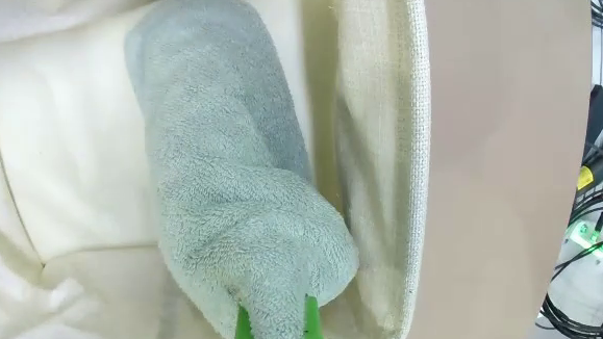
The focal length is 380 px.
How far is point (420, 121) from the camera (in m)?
0.130
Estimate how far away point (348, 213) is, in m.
0.205
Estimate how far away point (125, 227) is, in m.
0.278
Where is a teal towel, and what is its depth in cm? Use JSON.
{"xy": [252, 239], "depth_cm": 14.3}
